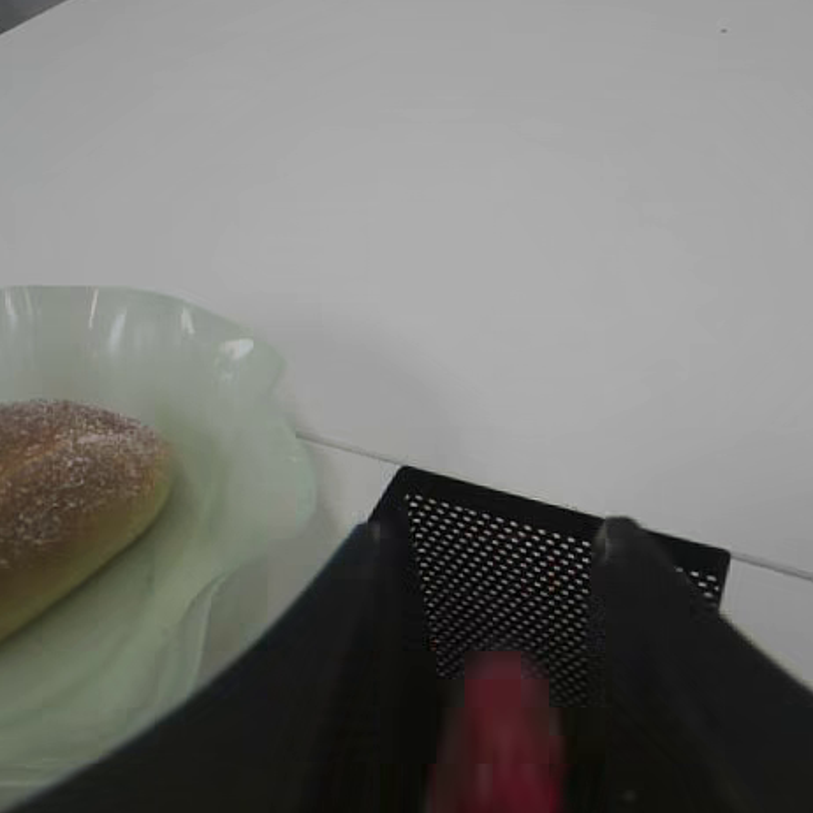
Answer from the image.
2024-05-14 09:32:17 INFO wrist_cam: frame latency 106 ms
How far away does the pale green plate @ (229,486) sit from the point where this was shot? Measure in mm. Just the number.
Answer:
313
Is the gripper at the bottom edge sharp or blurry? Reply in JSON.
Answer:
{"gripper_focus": "blurry"}
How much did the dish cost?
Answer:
Can't tell from the photo.
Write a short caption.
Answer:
Sugared bread on a pale green dish
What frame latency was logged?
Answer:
The logged frame latency was 106 ms.
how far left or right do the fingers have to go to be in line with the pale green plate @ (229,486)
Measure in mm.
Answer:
left: 90
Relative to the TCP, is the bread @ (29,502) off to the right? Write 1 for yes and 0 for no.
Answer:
0
